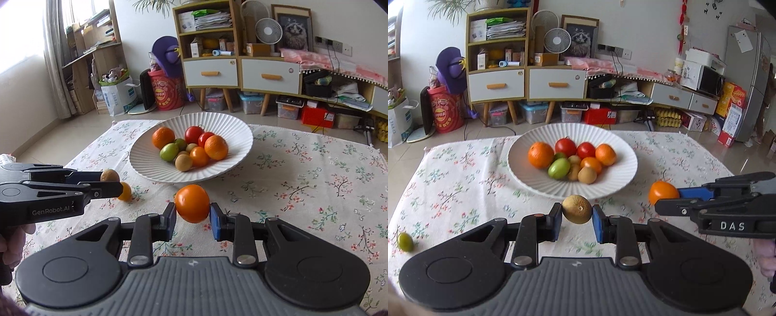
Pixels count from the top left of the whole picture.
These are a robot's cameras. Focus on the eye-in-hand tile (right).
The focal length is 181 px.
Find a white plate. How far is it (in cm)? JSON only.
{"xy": [621, 180], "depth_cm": 25.2}
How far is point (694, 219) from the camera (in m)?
0.127
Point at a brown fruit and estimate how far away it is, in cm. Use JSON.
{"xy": [577, 210], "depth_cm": 14.5}
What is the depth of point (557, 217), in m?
0.119
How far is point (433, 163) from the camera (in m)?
0.297
